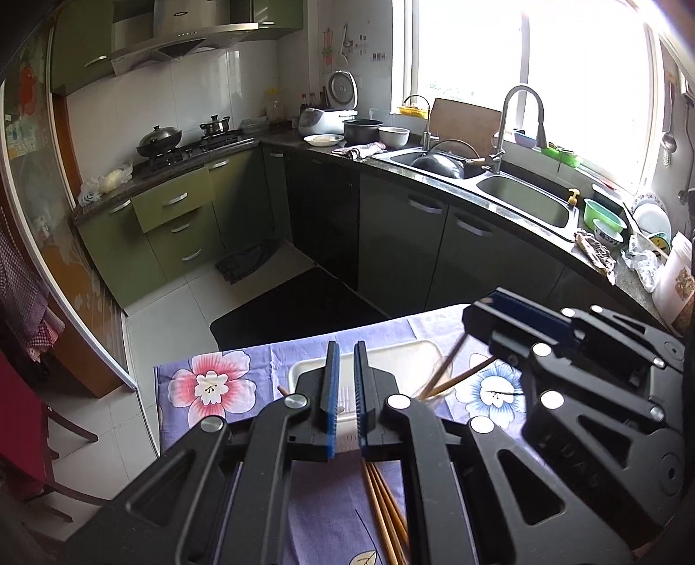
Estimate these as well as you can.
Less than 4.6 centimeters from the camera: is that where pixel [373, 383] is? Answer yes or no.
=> No
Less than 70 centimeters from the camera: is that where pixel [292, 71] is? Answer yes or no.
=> No
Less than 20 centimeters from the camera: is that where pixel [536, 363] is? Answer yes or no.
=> Yes
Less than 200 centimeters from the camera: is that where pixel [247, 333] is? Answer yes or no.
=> Yes
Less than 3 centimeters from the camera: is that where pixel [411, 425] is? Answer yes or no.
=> No
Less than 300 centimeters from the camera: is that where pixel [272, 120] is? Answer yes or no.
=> Yes
